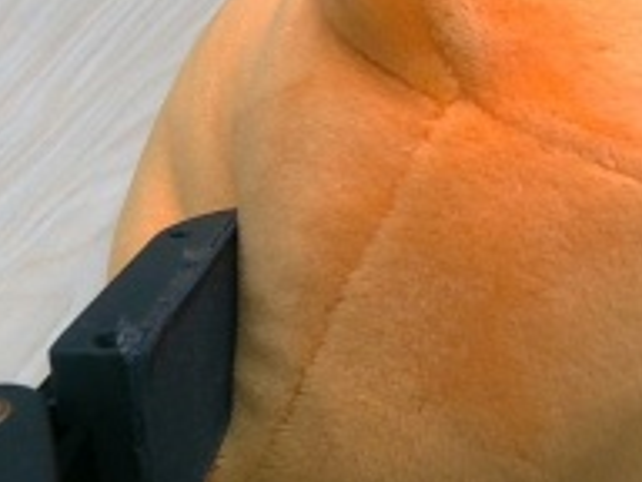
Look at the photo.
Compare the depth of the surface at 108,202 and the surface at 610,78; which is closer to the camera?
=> The surface at 610,78 is nearer.
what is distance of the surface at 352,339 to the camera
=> Close to 8.0cm.
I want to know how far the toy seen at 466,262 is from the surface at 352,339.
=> 1.5cm or so.
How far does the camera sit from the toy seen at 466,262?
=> The toy seen at 466,262 sits about 7.5cm away.
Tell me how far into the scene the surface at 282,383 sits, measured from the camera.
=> The camera is 8.4cm from the surface at 282,383.
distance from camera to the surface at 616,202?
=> About 7.2cm.
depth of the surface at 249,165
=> The camera is 8.7cm from the surface at 249,165.
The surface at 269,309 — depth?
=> Looks like 8.5cm.
